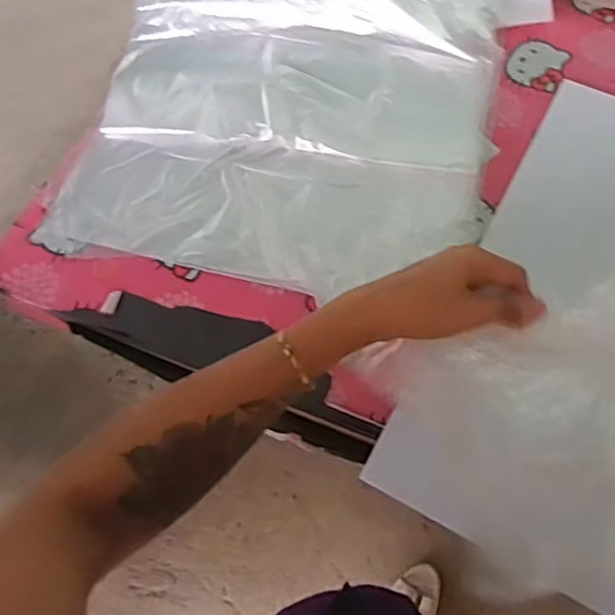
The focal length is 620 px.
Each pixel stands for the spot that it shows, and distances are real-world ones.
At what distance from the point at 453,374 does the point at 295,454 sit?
111.1cm

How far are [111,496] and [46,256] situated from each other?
39.6 cm

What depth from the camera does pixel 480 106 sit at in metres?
0.697

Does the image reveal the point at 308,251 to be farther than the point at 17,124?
No

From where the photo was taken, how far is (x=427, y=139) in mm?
689

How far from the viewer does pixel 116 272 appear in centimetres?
69.0

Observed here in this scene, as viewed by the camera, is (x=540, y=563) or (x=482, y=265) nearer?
(x=540, y=563)

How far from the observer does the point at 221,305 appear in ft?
2.130

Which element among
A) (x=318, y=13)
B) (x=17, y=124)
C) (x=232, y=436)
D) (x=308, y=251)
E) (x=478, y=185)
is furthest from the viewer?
(x=17, y=124)

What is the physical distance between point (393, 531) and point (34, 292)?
100.2 centimetres

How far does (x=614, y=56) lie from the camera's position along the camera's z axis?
70.1cm

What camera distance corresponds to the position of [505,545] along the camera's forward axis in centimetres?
39.1

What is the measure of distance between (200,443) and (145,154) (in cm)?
43.6

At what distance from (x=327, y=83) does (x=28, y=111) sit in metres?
1.435

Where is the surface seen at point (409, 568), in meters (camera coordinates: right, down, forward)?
(0.225, 0.537, 1.375)

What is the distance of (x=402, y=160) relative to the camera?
0.684 metres

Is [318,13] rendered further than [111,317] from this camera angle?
Yes

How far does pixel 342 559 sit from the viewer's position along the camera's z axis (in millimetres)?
1418

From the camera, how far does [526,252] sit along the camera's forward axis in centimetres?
60.1

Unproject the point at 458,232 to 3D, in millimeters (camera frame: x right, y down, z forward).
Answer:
(160, -80, 635)

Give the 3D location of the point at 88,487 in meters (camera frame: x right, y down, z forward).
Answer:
(-0.116, 0.095, 0.387)

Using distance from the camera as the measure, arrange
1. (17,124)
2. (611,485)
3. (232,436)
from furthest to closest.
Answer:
(17,124) > (232,436) > (611,485)

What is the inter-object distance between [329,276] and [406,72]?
357mm
